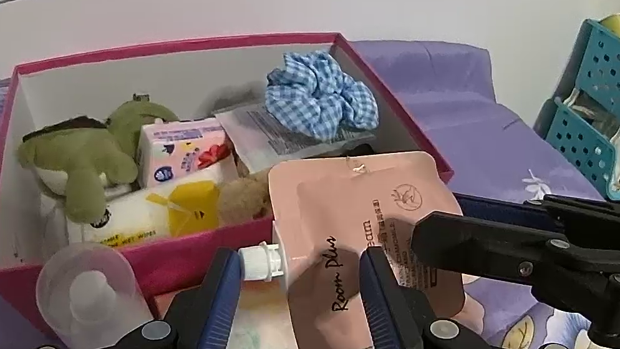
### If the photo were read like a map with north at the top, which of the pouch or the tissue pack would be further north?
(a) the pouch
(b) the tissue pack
(b) the tissue pack

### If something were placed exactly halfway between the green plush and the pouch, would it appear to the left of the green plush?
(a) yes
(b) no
(b) no

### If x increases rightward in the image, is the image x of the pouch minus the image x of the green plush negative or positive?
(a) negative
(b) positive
(b) positive

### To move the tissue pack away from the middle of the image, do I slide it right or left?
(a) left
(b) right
(a) left

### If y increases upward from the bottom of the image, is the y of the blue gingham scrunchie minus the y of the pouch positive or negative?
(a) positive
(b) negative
(a) positive

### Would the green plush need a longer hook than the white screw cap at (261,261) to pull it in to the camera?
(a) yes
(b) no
(a) yes

